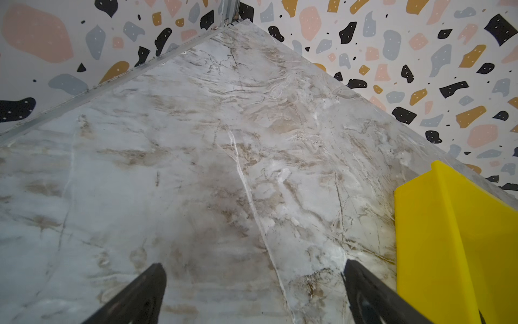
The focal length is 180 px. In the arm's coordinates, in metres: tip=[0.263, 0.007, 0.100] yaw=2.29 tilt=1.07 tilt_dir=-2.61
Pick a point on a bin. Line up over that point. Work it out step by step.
Bin: at (448, 238)
Where the gripper would land: (222, 284)
Offset right in the image ~ 0.230 m
Offset up in the image ~ 0.038 m
Image right, in the arm's axes = (cos(yaw), sin(yaw)) = (cos(2.29), sin(2.29)) = (-0.659, 0.752)
Image up, in the arm's axes = (-sin(yaw), cos(yaw)) = (-0.752, -0.659)
Move = offset right * image right + offset up * image up = 0.230 * (-0.659, 0.752) + 0.038 * (-0.752, -0.659) = (-0.180, 0.148) m
New position = tip + move = (0.263, 0.007) + (-0.180, 0.148) = (0.083, 0.155) m
Distance to move = sqrt((-0.180)**2 + 0.148**2) = 0.233 m
Lined up to begin with (within 0.02 m)? 0.233 >= 0.02, so no
